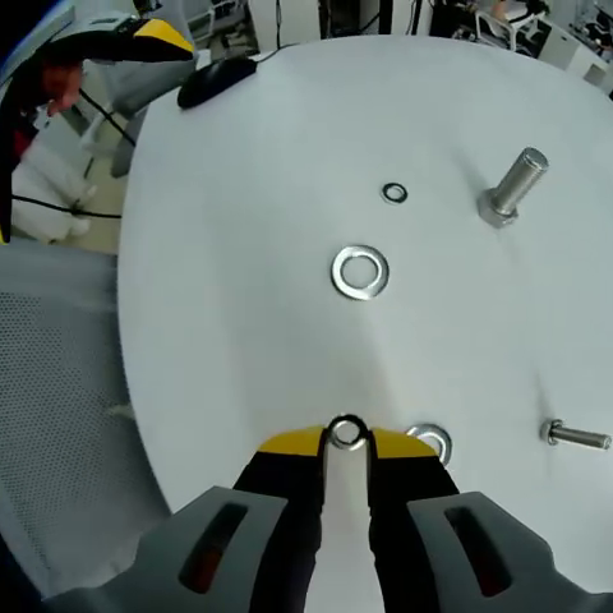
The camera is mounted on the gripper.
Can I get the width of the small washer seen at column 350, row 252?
3.4 centimeters
